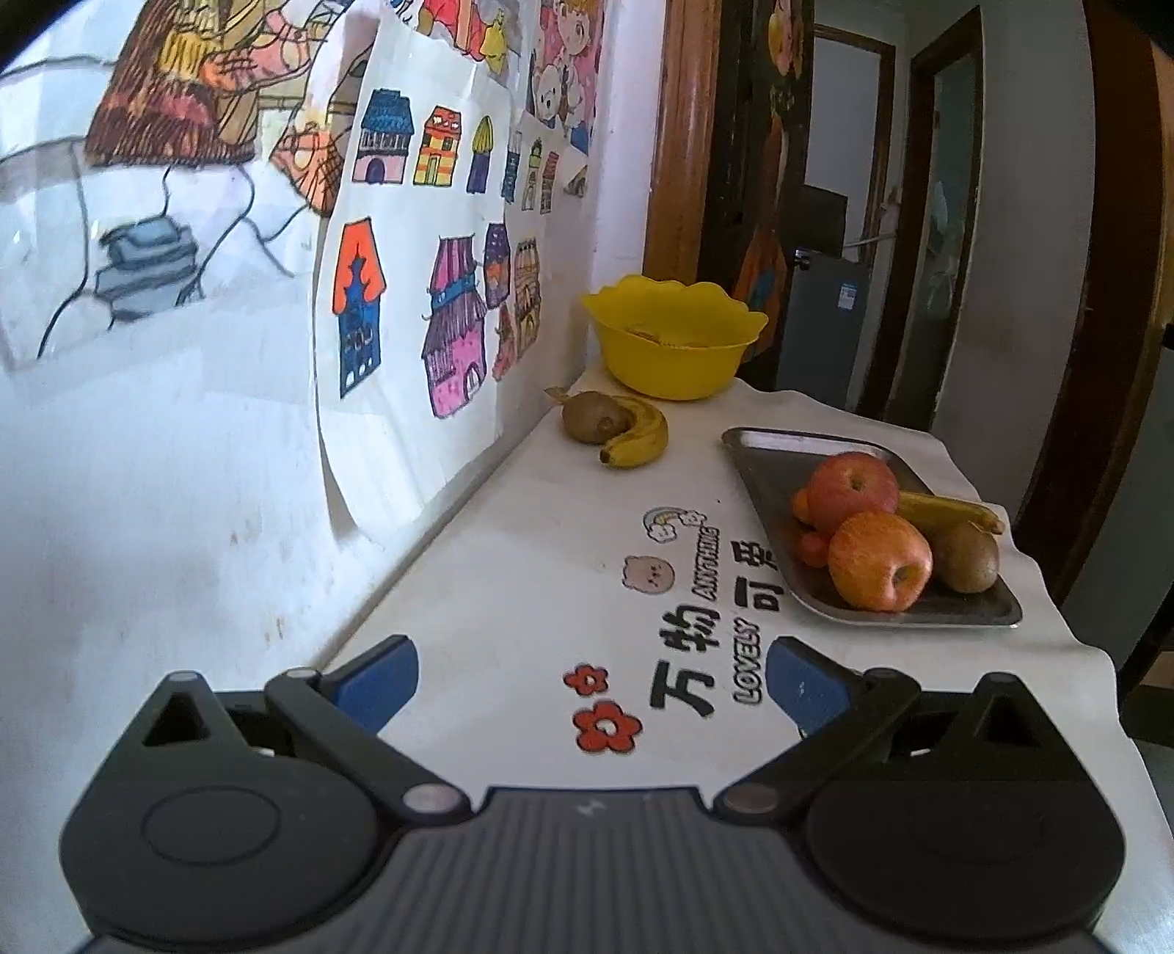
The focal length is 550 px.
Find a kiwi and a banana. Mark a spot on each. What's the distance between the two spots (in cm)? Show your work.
Kiwi: at (593, 419), depth ≈ 48.2 cm
Banana: at (927, 511), depth ≈ 38.9 cm
Difference in the image plane ≈ 28.8 cm
Depth difference = 48.2 − 38.9 = 9.3 cm
Straight-line distance = √(difference in the image plane² + depth difference²) = √(28.8² + 9.3²) = 30.3 cm
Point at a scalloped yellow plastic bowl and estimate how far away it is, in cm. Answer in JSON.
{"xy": [703, 329], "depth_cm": 69.7}
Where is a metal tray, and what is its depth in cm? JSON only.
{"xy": [776, 461], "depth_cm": 50.9}
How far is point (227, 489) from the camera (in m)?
0.16
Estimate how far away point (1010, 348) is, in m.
1.12
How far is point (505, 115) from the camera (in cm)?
29.1
